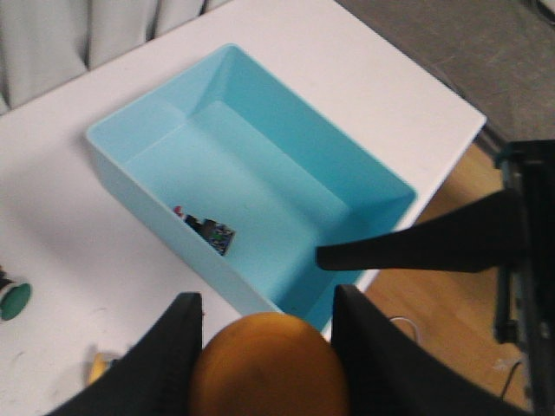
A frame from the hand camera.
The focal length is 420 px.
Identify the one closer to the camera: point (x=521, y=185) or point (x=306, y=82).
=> Point (x=521, y=185)
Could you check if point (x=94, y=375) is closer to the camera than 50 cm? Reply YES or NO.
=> YES
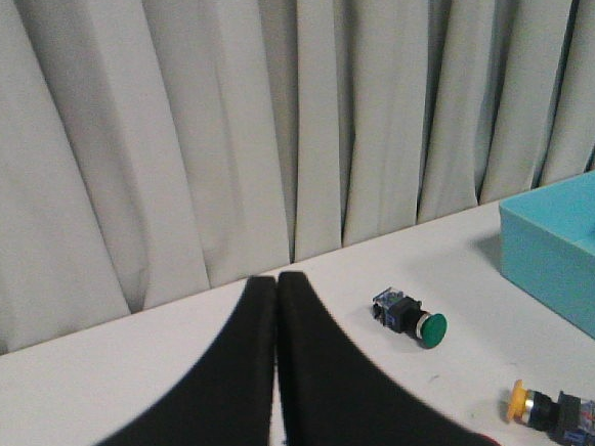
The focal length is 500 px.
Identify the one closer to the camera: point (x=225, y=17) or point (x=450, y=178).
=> Point (x=225, y=17)
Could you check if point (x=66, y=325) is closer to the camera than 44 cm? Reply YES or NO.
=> NO
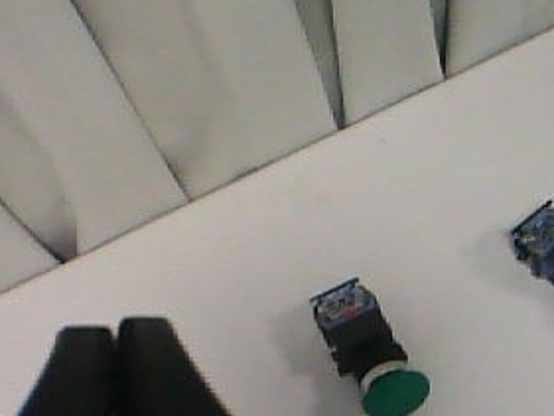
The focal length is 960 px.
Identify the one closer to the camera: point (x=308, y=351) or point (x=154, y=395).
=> Point (x=154, y=395)
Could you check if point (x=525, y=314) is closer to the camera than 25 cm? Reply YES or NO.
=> NO
